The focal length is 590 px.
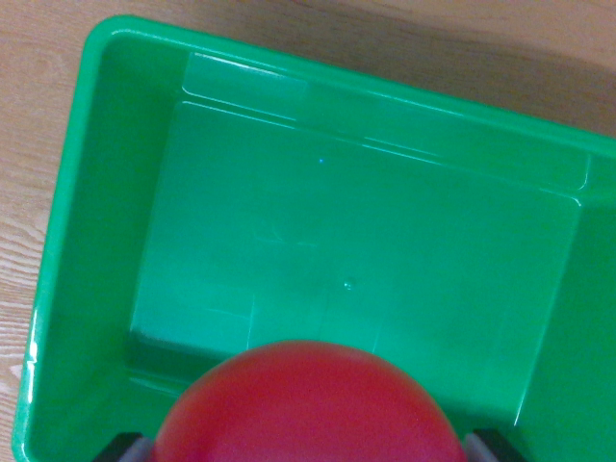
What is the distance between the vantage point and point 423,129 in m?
0.411

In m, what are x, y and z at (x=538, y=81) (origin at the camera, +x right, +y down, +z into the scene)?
(0.183, -0.127, 0.481)

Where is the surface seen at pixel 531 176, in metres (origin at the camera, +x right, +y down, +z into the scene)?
(0.177, -0.049, 0.476)

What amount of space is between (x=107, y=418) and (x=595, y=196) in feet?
1.382

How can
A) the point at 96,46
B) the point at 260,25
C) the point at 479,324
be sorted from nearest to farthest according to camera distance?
1. the point at 96,46
2. the point at 260,25
3. the point at 479,324

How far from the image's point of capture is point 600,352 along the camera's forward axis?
0.440m

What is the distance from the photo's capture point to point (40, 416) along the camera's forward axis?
396 millimetres

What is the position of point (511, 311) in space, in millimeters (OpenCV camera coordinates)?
(170, 63, 504)

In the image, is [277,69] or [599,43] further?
[599,43]

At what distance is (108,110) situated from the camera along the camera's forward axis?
0.373 m

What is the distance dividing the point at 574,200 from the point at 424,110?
205 mm

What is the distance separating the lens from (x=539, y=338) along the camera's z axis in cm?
50.8

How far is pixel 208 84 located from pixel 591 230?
32.1 cm

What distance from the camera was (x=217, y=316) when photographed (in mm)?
498

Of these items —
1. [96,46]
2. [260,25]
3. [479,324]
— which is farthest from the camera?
[479,324]

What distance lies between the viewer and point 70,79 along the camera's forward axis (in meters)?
0.471

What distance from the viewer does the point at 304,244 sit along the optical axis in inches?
19.39

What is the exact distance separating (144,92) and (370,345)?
27.1 centimetres

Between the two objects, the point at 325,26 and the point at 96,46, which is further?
the point at 325,26

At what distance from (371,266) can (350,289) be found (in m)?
0.026

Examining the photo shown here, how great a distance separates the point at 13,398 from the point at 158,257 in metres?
0.173

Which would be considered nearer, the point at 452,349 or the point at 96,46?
the point at 96,46

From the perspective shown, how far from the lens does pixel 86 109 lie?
1.146 feet
